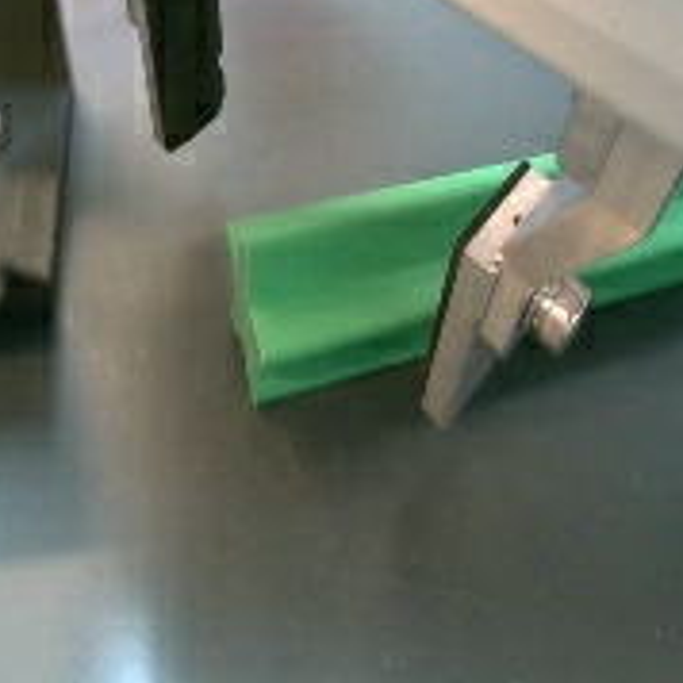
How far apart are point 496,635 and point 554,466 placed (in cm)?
3.8

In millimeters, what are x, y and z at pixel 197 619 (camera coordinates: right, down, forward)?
(-30, 44, 122)

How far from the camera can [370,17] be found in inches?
9.74

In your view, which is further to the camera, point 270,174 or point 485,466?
point 270,174

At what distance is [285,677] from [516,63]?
0.197 m

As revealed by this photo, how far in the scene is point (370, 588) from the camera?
0.430ft

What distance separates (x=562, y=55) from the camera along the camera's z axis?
0.073 meters

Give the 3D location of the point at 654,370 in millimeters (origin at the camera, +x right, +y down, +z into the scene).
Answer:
(85, 6, 173)

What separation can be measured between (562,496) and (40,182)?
156 mm

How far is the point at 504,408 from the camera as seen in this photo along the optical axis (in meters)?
0.160

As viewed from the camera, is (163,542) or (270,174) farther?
(270,174)

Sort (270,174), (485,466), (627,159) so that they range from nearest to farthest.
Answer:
(627,159), (485,466), (270,174)

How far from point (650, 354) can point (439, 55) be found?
11.7cm

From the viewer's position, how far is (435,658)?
12.6 cm

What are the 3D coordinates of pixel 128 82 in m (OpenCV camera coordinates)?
(-0.076, -0.070, 0.208)

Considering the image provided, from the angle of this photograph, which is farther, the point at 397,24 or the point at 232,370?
the point at 397,24

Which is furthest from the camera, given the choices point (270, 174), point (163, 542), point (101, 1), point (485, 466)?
point (101, 1)

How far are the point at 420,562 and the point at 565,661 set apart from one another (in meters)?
0.033

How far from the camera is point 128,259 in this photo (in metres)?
0.167

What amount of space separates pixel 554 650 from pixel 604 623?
0.013 meters

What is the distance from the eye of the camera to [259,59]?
22.4 cm

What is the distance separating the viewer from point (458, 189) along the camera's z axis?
153 millimetres

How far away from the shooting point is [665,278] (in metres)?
0.186
